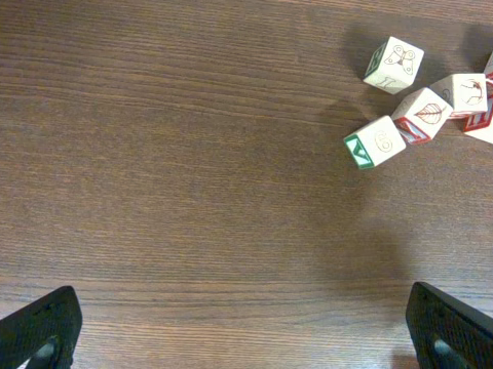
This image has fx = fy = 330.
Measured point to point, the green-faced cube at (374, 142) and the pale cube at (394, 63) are 6.6cm apart.
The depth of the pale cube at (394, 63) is 25.9cm.
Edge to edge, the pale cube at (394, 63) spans 3.7cm.
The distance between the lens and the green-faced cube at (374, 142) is 25.6cm.
